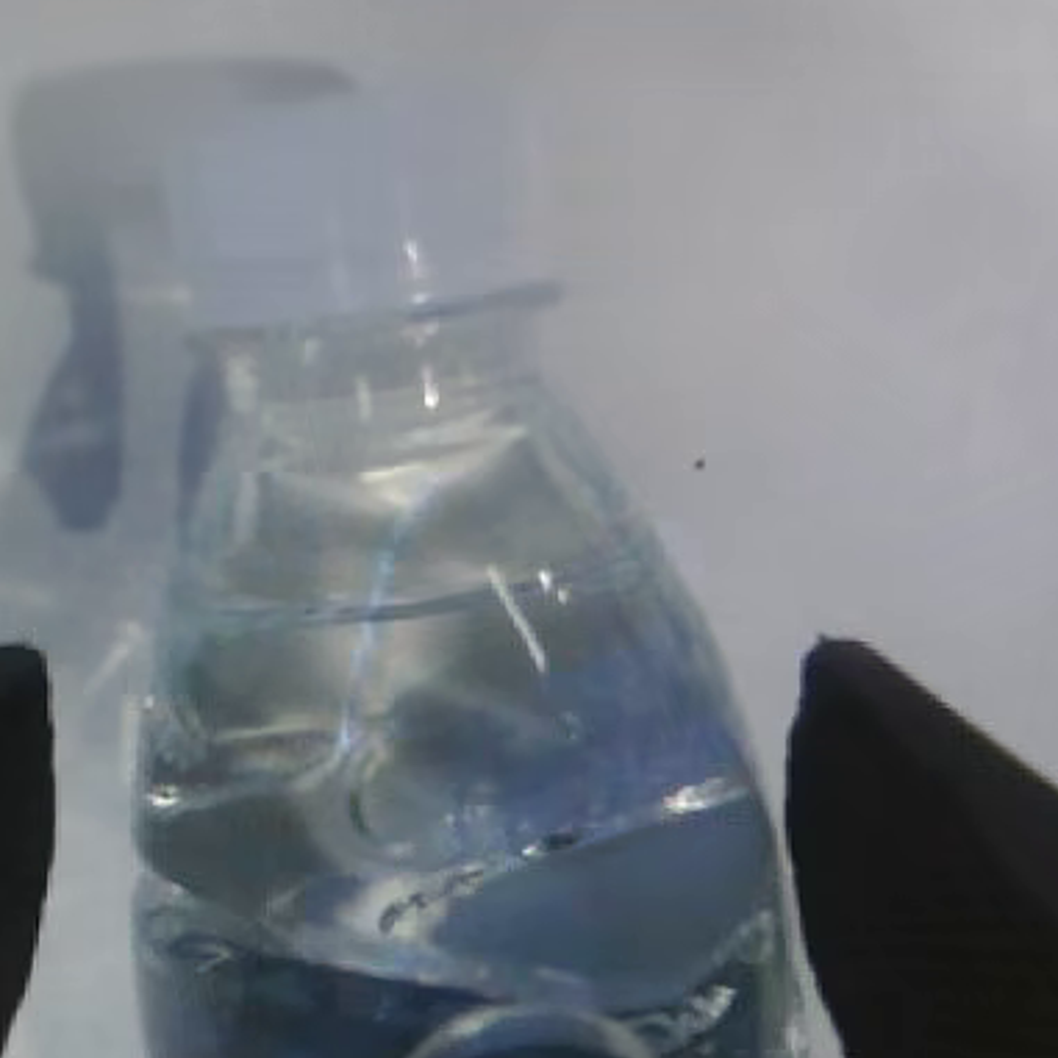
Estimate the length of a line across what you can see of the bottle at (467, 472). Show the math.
Physical size: about 9.1 cm
Opposite edges: (467, 101), (467, 1023)
Size in pixels = 1023 - 101 = 922 px
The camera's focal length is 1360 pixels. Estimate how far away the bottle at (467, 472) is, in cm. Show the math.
Distance = focal length * physical size / size in pixels = 1360 * 9.1 / 922 = 13.4 cm
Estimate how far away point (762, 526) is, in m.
0.144
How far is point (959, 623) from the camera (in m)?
0.148
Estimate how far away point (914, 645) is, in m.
0.148
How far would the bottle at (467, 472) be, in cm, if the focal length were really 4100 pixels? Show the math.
Distance = focal length * physical size / size in pixels = 4100 * 9.1 / 922 = 40.5 cm
